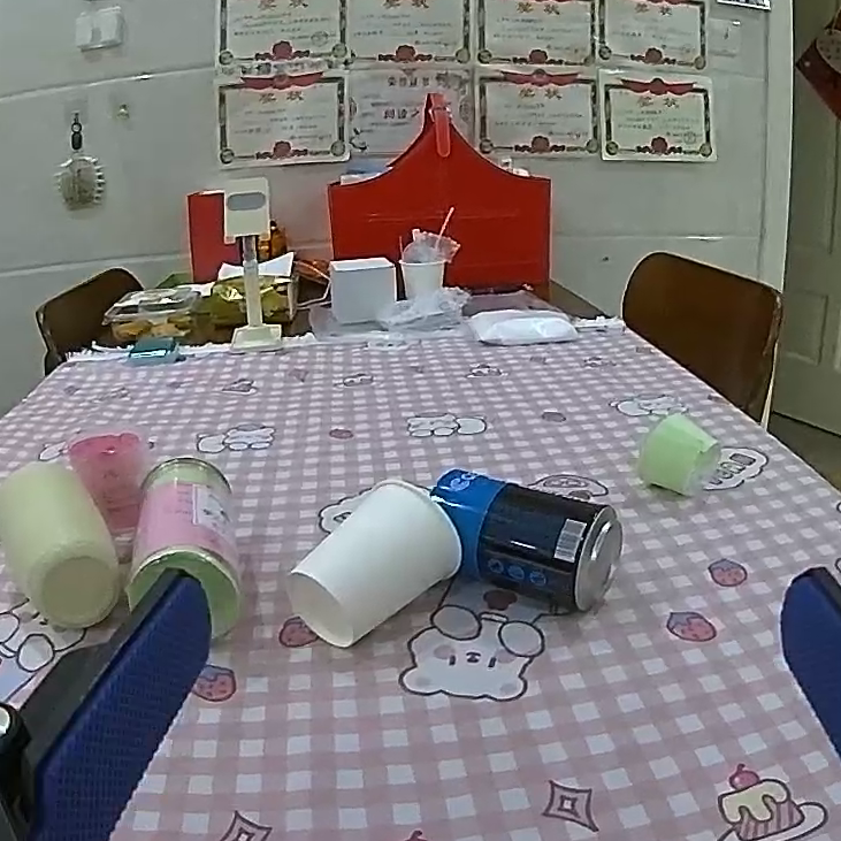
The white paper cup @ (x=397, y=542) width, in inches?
2.3 inches
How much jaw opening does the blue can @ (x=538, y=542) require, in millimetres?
60 millimetres
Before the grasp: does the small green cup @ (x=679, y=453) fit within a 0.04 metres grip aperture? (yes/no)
no
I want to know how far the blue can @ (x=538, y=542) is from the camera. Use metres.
0.398 metres
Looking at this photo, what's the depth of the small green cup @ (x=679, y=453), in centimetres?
53.1 centimetres
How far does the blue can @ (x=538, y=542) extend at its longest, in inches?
3.9 inches
